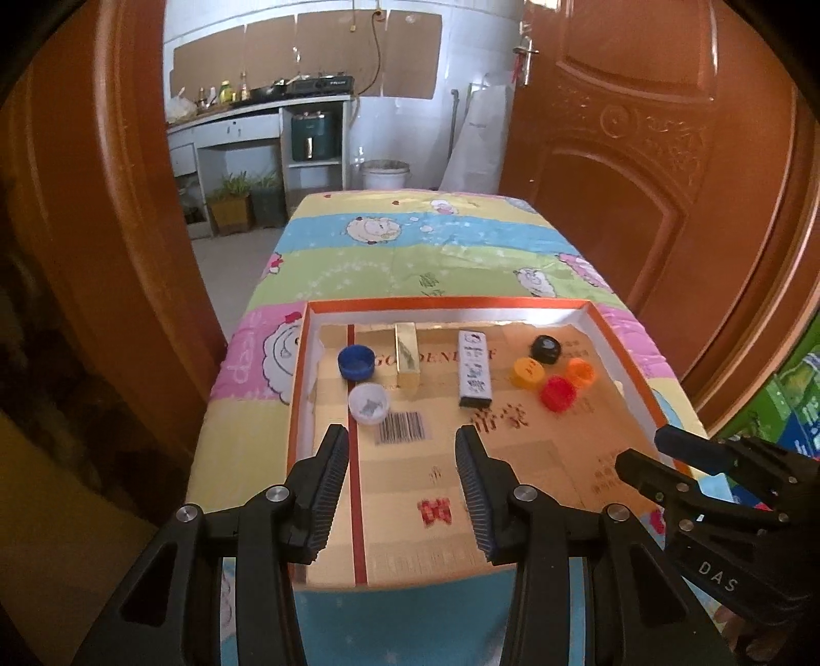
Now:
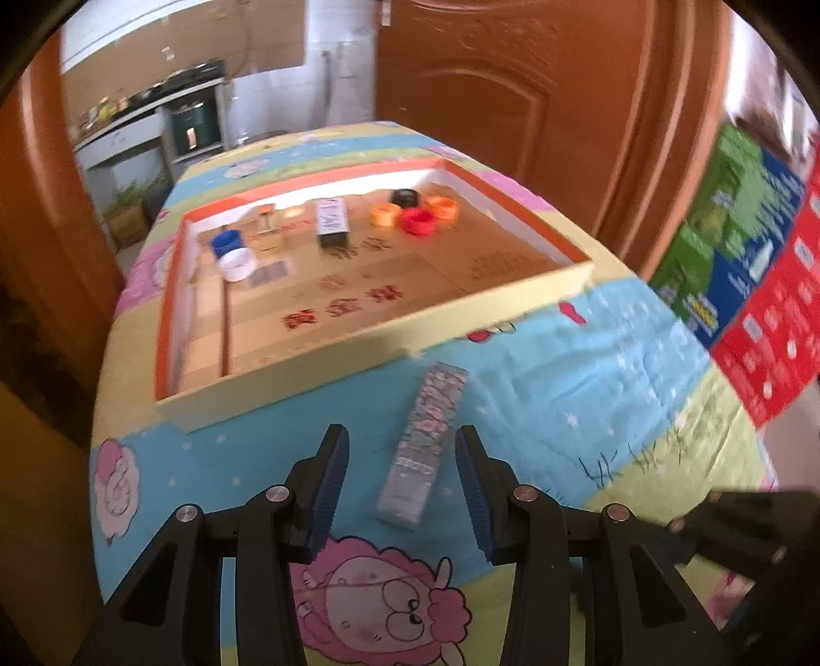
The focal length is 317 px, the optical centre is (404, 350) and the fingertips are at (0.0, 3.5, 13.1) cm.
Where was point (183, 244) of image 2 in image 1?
[306, 345]
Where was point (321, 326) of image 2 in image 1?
[458, 531]
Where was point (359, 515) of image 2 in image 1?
out of view
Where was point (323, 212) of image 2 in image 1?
[467, 357]
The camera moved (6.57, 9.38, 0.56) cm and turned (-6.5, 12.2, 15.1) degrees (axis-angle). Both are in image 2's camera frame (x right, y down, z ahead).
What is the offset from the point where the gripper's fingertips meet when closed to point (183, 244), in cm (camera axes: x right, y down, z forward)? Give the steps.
In image 1: (306, 345)
Lens distortion: too large to triangulate
Estimated depth ≈ 22.2 cm
Right of the camera ≈ -19.8 cm
Down from the camera ≈ -9.5 cm
Offset = (right, down, depth) - fingertips = (-19.8, -9.5, 22.2) - (0.0, 3.5, 13.1) = (-19.8, -13.0, 9.1) cm
If I closed now, would that point be between the fingertips? no
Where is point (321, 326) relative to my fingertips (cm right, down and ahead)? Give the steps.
In image 1: (458, 531)
Lens distortion: too large to triangulate
Estimated depth ≈ 17.5 cm
Right of the camera = (x - centre x) * depth / focal length = (321 - 404) * 17.5 / 317 = -4.6 cm
Down from the camera = (y - centre y) * depth / focal length = (326 - 350) * 17.5 / 317 = -1.3 cm
Offset = (right, down, depth) - fingertips = (-4.6, -1.3, 17.5) - (0.0, 3.5, 13.1) = (-4.6, -4.8, 4.4) cm
If I closed now, would that point be between the fingertips? no
